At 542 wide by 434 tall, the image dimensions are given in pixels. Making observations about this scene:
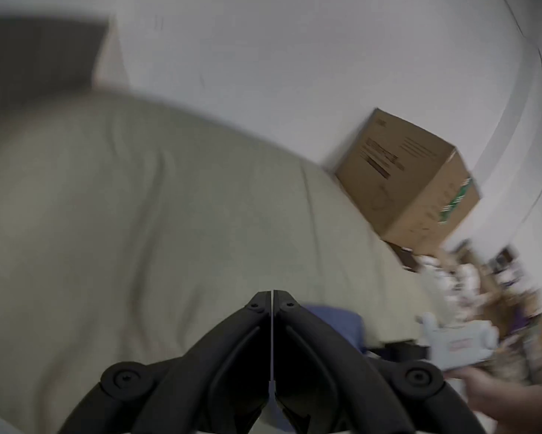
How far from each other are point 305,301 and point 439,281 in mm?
714

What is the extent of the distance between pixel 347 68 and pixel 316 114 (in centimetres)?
31.7

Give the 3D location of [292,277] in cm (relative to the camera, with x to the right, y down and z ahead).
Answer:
(3.9, 11.1, 37.4)

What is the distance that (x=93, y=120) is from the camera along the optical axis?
40.1 cm

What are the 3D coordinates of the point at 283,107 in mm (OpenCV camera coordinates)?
(64, -564, 994)

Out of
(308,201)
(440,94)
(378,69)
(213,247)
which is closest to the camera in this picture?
(213,247)

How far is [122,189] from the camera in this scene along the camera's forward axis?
308mm

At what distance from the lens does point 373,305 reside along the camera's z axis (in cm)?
43.8

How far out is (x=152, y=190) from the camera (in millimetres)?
346

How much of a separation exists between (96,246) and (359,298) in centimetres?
50.2

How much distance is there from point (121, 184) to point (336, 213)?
653mm

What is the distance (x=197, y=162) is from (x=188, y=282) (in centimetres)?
34.3

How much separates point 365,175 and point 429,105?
818mm

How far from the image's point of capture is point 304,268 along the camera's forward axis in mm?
412

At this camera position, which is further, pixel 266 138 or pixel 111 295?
pixel 266 138

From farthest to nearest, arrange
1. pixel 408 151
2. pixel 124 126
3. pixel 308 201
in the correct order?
1. pixel 408 151
2. pixel 308 201
3. pixel 124 126

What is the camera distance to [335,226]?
0.637 metres

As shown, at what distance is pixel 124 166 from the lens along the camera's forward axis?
35.2 cm

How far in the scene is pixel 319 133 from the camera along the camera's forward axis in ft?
3.657

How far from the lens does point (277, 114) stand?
101.4 centimetres

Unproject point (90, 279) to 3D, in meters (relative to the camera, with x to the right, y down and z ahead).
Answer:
(-0.211, 0.076, 0.181)

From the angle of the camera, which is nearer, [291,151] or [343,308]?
[343,308]

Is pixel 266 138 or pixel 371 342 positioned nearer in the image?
pixel 371 342
